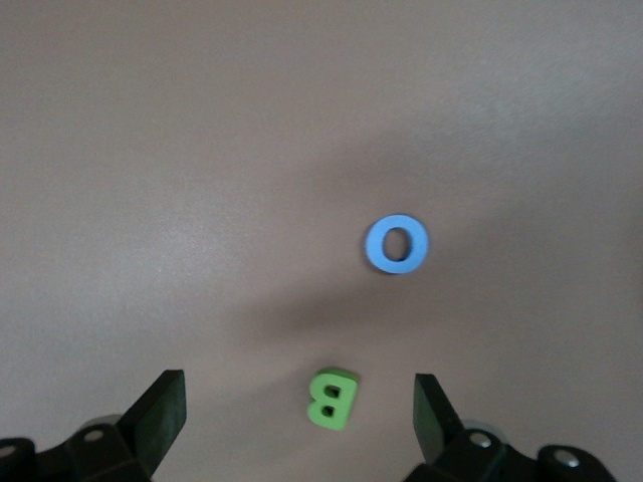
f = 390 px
[request] the green letter near (334, 386), width
[reply] 0.025 m.
[request] Please report the distance between the lens and the green letter near (334, 386).
[reply] 0.224 m.
